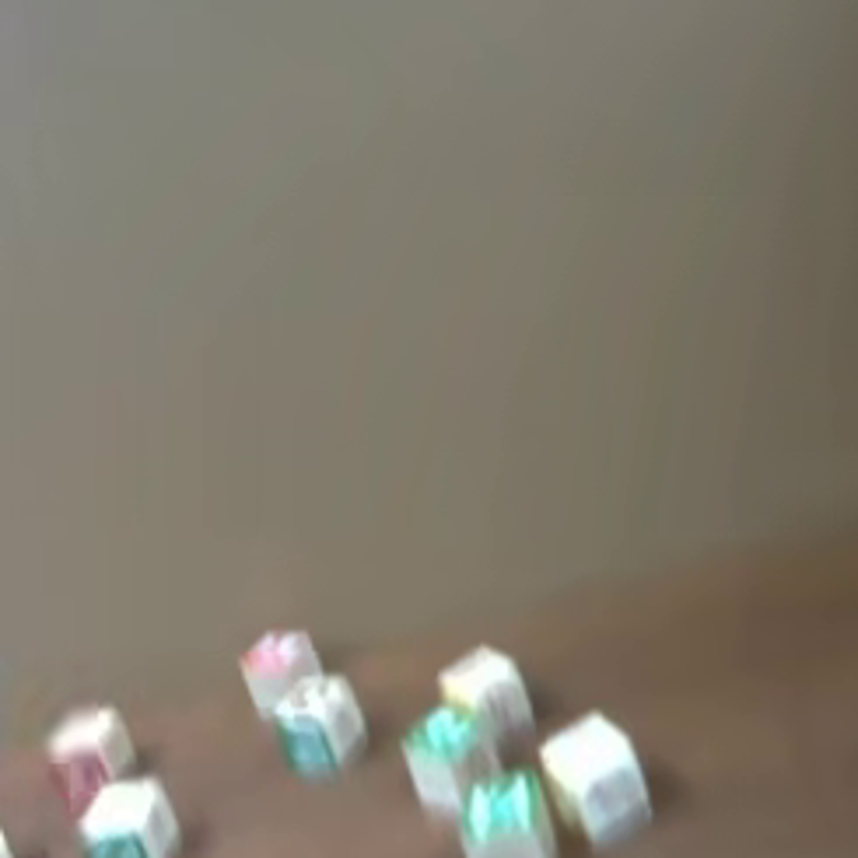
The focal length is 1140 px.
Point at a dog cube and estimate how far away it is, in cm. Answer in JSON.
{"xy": [590, 761], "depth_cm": 46.0}
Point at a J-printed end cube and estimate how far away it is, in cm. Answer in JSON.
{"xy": [278, 660], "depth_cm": 61.5}
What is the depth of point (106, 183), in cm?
59.9
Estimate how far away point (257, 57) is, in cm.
59.0
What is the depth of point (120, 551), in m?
0.642
